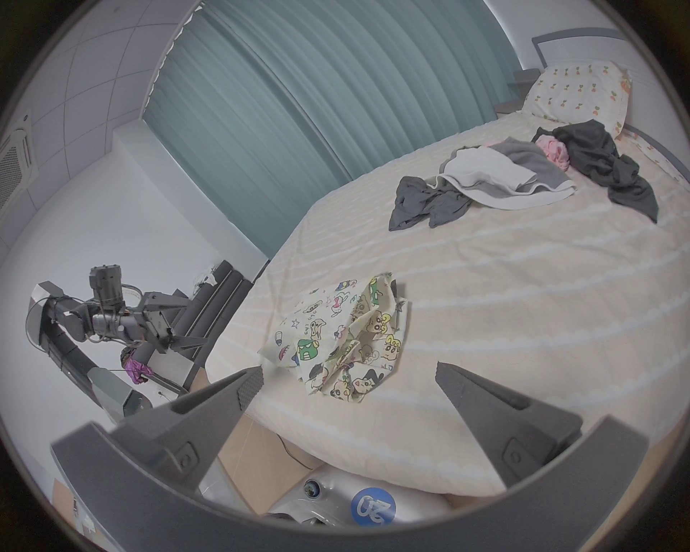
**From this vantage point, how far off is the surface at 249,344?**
21.8 inches

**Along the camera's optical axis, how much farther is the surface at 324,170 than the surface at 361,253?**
38.3 inches

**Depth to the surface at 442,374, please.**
3.3 inches

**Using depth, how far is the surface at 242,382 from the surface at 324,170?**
69.0 inches

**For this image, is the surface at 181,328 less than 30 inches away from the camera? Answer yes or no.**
No

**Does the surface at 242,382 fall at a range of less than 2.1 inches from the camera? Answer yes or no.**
No

